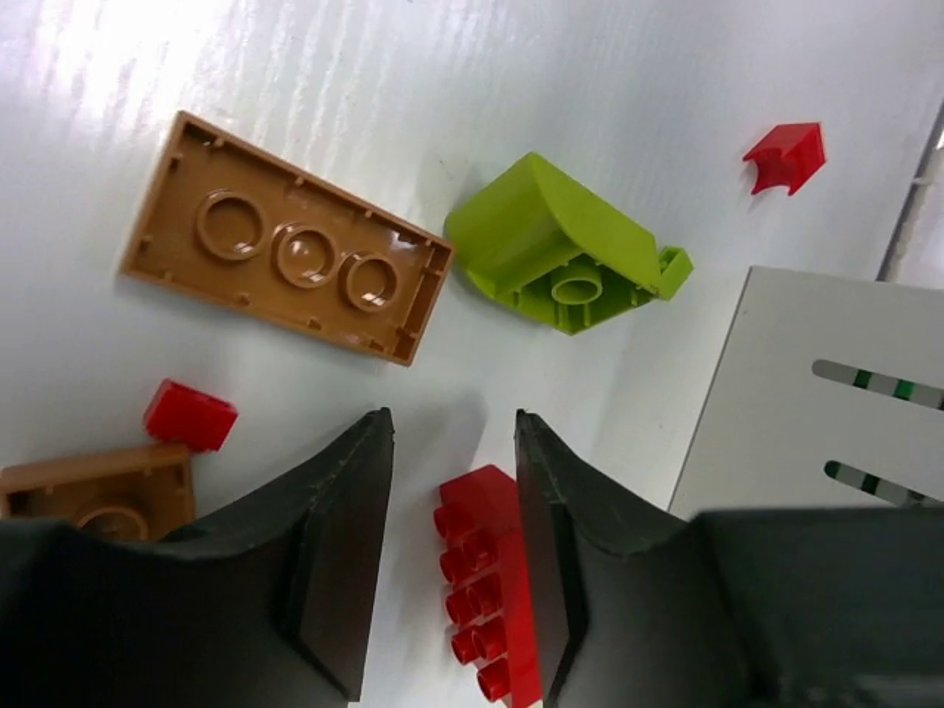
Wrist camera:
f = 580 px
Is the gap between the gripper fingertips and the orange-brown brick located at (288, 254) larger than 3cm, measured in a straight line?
yes

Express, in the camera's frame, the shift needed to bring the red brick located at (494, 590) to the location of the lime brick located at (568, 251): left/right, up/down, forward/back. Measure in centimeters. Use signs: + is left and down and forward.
[-1.6, -8.7, -2.2]

